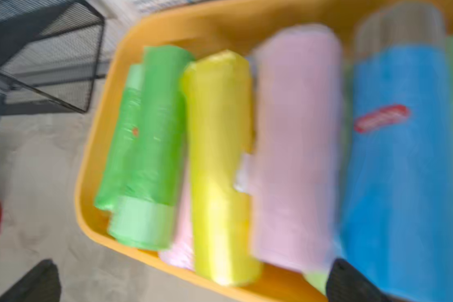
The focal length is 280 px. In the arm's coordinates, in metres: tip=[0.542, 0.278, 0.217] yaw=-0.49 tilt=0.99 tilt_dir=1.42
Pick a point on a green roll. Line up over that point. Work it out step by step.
Green roll: pixel (143, 220)
Where the gripper would land: (264, 276)
Gap right in the image ~ -0.078 m
Gap up in the image ~ 0.033 m
Image right, in the arm's axes = (cos(yaw), sin(yaw)) = (cos(-0.49), sin(-0.49)) = (0.882, -0.471)
Image up, in the arm's axes = (-sin(yaw), cos(yaw)) = (0.471, 0.882)
Move = gap right * image right + gap up * image up = -0.078 * (0.882, -0.471) + 0.033 * (0.471, 0.882) = (-0.053, 0.066) m
Goal = tip + move = (0.542, 0.278) + (-0.053, 0.066) = (0.489, 0.344) m
Length of the move = sqrt((-0.053)**2 + 0.066**2) = 0.085 m
Lined up before the move (within 0.02 m)? 0.085 >= 0.02, so no
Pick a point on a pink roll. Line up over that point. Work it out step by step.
Pink roll: pixel (293, 187)
Where the gripper would land: (264, 276)
Gap right in the image ~ 0.029 m
Gap up in the image ~ 0.043 m
Image right, in the arm's axes = (cos(yaw), sin(yaw)) = (cos(-0.49), sin(-0.49)) = (0.882, -0.471)
Image up, in the arm's axes = (-sin(yaw), cos(yaw)) = (0.471, 0.882)
Move = gap right * image right + gap up * image up = 0.029 * (0.882, -0.471) + 0.043 * (0.471, 0.882) = (0.046, 0.024) m
Goal = tip + move = (0.542, 0.278) + (0.046, 0.024) = (0.588, 0.302) m
Length of the move = sqrt(0.046**2 + 0.024**2) = 0.052 m
Lined up before the move (within 0.02 m)? 0.052 >= 0.02, so no
